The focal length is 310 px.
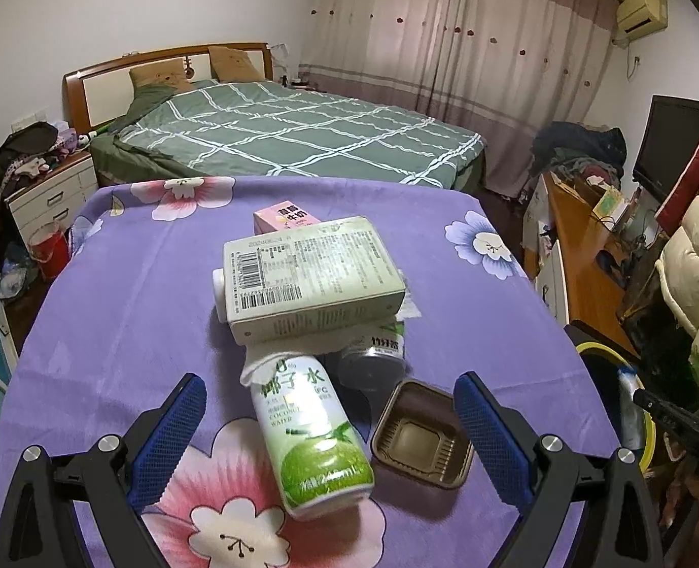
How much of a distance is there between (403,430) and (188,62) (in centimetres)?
261.6

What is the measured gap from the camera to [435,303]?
319mm

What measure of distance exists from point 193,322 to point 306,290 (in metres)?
0.129

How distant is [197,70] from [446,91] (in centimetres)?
214.9

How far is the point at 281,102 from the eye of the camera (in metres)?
1.829

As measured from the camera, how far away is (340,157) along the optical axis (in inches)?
42.24

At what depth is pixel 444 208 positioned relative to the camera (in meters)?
0.459

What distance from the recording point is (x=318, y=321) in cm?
20.1

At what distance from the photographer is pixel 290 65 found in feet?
8.851

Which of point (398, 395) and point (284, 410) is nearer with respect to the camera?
point (284, 410)

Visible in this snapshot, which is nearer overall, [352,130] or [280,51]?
[352,130]

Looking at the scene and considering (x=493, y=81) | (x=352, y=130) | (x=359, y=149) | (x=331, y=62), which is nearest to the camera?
(x=359, y=149)

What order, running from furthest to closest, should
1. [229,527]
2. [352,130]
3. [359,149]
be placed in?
[352,130] > [359,149] > [229,527]

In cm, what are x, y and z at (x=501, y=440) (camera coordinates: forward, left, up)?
(7.4, -4.5, -4.4)

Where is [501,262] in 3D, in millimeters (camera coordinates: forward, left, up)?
(393, -209, 31)

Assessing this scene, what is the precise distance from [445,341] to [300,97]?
7.558 feet

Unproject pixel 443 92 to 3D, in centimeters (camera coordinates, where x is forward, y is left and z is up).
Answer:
(241.4, -90.5, 177.5)

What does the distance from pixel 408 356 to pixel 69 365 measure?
30.8cm

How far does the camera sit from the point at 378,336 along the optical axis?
21.3cm

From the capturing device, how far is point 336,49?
8.446 feet

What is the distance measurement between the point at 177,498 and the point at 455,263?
0.375m

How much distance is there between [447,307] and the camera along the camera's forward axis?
0.318 meters
